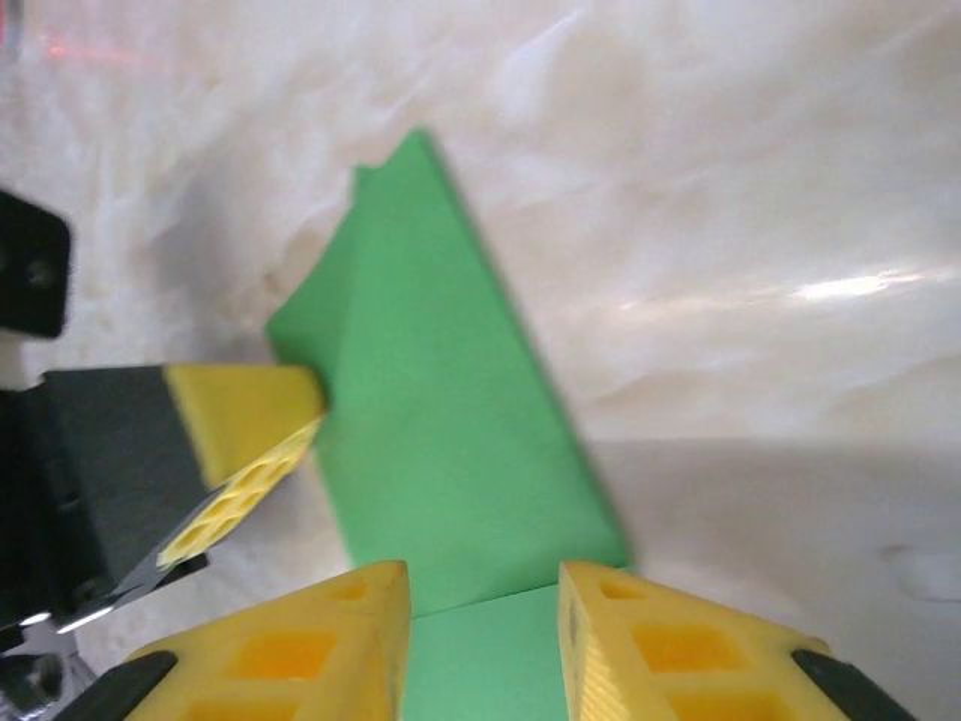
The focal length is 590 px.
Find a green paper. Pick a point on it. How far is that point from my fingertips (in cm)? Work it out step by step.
Where the fingertips would meet: pixel (484, 590), depth ≈ 9.3 cm
Green paper: pixel (455, 466), depth ≈ 14.1 cm
Ahead = object depth − fingertip depth = 14.1 − 9.3 = 4.8 cm
Right of the fingertips ≈ -0.7 cm
Down from the fingertips ≈ -1.2 cm
Distance = √(ahead² + right² + down²) = √(4.8² + (-0.7)² + (-1.2)²) = 5.0 cm
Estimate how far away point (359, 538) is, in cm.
17.3
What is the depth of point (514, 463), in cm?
12.8
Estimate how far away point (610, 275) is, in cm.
10.5
